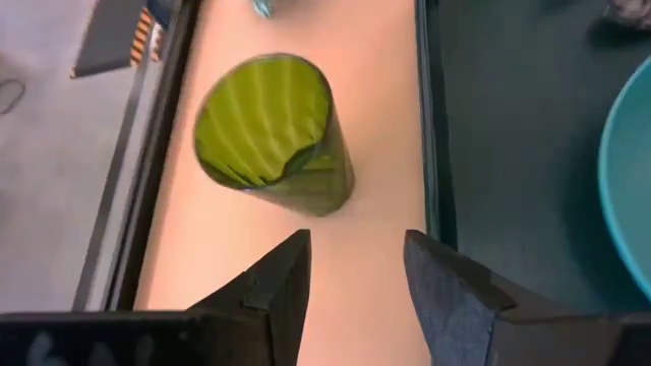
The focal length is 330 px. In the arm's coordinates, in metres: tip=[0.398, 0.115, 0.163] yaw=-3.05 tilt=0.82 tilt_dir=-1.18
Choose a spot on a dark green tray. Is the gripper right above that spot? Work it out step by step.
Dark green tray: at (478, 121)
Going straight down, the gripper lands at: (409, 298)
Offset right in the image ≈ 0.078 m
Offset up in the image ≈ 0.154 m
Image right, in the arm's axes = (cos(yaw), sin(yaw)) = (cos(-3.05), sin(-3.05)) = (-0.996, -0.091)
Image up, in the arm's axes = (-sin(yaw), cos(yaw)) = (0.091, -0.996)
Move = offset right × image right + offset up × image up = 0.078 × (-0.996, -0.091) + 0.154 × (0.091, -0.996) = (-0.064, -0.160) m
Target = tip + move = (0.398, 0.115) + (-0.064, -0.160) = (0.334, -0.045) m
Distance to move = √((-0.064)² + (-0.160)²) = 0.172 m
Lined up (within 0.02 m)? 0.172 ≥ 0.02, so no
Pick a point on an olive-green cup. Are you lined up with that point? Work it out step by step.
Olive-green cup: at (272, 132)
Going straight down, the gripper lands at: (409, 298)
Offset right in the image ≈ -0.087 m
Offset up in the image ≈ 0.119 m
Image right, in the arm's axes = (cos(yaw), sin(yaw)) = (cos(-3.05), sin(-3.05)) = (-0.996, -0.091)
Image up, in the arm's axes = (-sin(yaw), cos(yaw)) = (0.091, -0.996)
Move = offset right × image right + offset up × image up = -0.087 × (-0.996, -0.091) + 0.119 × (0.091, -0.996) = (0.097, -0.111) m
Target = tip + move = (0.398, 0.115) + (0.097, -0.111) = (0.495, 0.004) m
Distance to move = √(0.097² + (-0.111)²) = 0.147 m
Lined up (within 0.02 m)? 0.147 ≥ 0.02, so no
